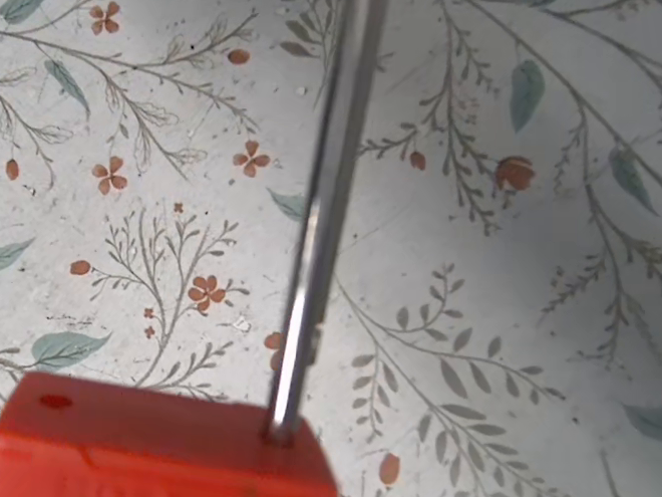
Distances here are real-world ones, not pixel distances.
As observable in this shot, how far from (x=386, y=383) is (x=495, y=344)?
0.036 metres

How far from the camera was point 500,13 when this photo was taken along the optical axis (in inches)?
10.58

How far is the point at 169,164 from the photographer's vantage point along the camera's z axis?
25.5 centimetres

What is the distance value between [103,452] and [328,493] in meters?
0.024

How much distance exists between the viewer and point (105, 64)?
261 millimetres

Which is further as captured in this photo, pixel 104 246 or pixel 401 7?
pixel 401 7

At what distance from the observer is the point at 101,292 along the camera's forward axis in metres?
0.244

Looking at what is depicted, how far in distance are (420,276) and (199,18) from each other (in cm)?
12.4

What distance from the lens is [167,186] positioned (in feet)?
0.829

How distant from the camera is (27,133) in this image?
25.5cm

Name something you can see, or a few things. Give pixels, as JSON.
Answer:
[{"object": "shackle", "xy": [333, 166]}]

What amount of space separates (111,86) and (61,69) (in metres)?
0.023

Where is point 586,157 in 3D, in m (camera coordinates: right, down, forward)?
(0.078, -0.027, 0.260)

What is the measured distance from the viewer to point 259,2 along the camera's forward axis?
0.878ft

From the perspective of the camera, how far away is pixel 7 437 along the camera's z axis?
0.208 ft

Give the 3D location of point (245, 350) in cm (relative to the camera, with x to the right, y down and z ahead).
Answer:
(-3.2, 3.4, 24.2)
